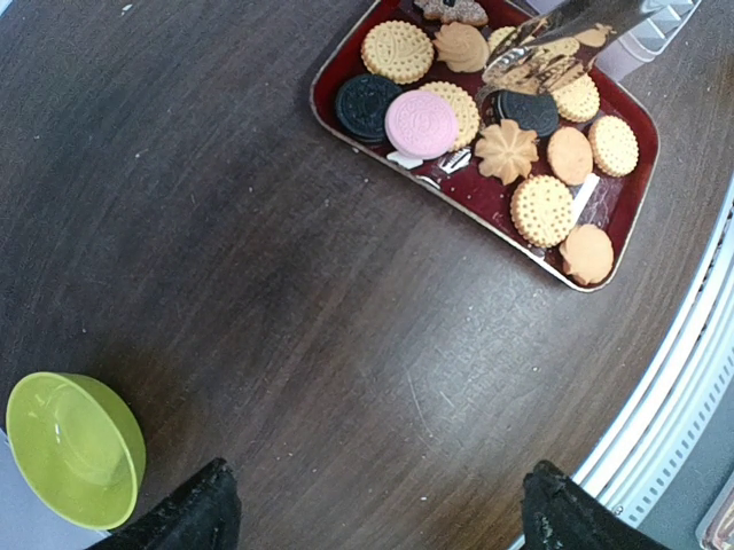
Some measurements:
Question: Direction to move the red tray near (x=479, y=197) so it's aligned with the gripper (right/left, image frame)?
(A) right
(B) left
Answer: (B)

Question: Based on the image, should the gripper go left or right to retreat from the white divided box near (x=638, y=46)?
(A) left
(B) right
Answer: (A)

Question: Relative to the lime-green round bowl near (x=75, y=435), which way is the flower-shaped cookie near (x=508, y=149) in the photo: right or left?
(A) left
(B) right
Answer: (B)

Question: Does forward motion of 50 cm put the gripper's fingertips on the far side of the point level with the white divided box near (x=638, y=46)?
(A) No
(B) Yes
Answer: (B)

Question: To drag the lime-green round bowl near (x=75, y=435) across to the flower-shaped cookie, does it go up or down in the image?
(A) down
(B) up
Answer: (B)

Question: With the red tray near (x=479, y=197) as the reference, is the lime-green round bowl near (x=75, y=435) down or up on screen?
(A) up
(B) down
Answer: (B)

